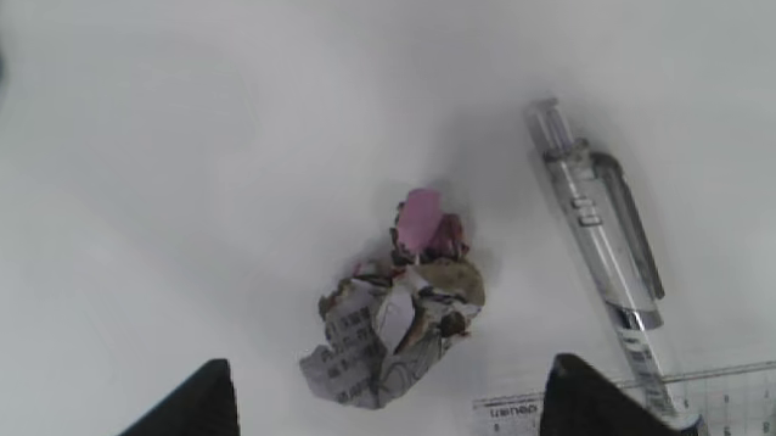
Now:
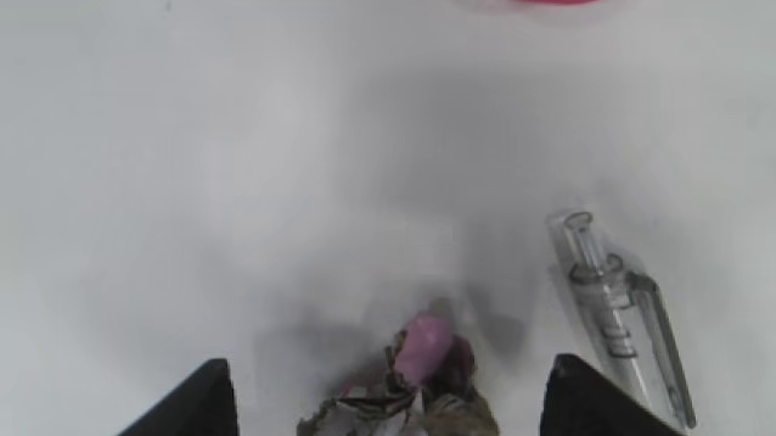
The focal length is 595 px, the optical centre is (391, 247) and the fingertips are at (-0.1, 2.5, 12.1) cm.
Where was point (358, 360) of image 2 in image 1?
[368, 246]
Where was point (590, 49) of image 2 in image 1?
out of view
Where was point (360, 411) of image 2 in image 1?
[370, 284]
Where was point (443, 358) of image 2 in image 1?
[436, 226]
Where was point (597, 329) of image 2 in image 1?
[569, 202]
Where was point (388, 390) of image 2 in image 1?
[393, 263]
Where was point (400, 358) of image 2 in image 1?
[400, 227]
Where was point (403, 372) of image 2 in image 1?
[404, 242]
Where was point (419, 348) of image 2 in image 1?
[414, 217]
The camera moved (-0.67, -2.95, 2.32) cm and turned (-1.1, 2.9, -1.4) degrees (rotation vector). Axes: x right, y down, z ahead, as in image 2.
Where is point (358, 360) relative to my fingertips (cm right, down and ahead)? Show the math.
In image 1: (368, 246)
Lens distortion: small
Without the rotation = (368, 246) rotated by (1.1, -2.9, 1.4) degrees = (338, 234)
Disparity in y = 234 − 360 = -126 px
Pixels from centre = 234 − 247 = -13 px
Depth = (focal length × move down − pixels from centre × move ahead) / disparity = (595 × (-2.95) − (-13) × 2.32) / (-126) = (-1755.25 − (-30.16)) / (-126) = -1725.09 / (-126) = 13.7 cm
Right of the camera = (x − centre x) × depth / focal length = (358 − 391) × 13.7 / 595 = -0.8 cm
Down from the camera = (y − centre y) × depth / focal length = (360 − 247) × 13.7 / 595 = 2.6 cm
From the fingertips = (right, down, depth) − fingertips = (-0.8, 2.6, 13.7) − (-0.1, 2.5, 12.1) = (-0.7, 0.1, 1.6) cm
Is that point where the fingertips would close? maybe
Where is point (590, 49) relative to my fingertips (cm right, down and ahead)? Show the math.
In image 1: out of view, so can't triangulate
Estimated depth ≈ 10.9 cm
Right of the camera = (x − centre x) × depth / focal length = (590 − 391) × 10.9 / 595 = 3.6 cm
Down from the camera = (y − centre y) × depth / focal length = (49 − 247) × 10.9 / 595 = -3.6 cm
From the fingertips = (right, down, depth) − fingertips = (3.6, -3.6, 10.9) − (-0.1, 2.5, 12.1) = (3.7, -6.1, -1.2) cm
Is that point where the fingertips would close? no
